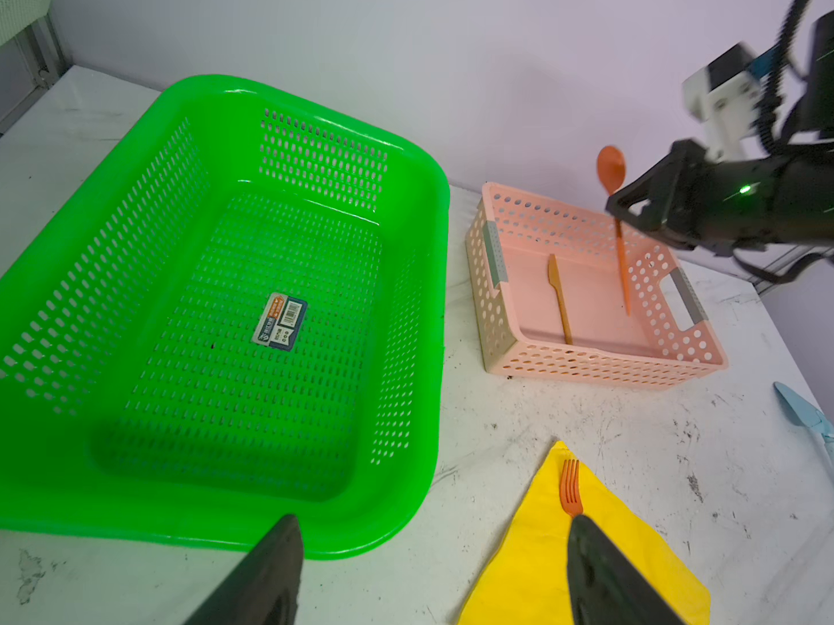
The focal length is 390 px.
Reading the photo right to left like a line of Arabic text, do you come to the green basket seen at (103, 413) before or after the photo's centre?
after
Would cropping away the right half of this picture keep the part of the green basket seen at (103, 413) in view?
yes
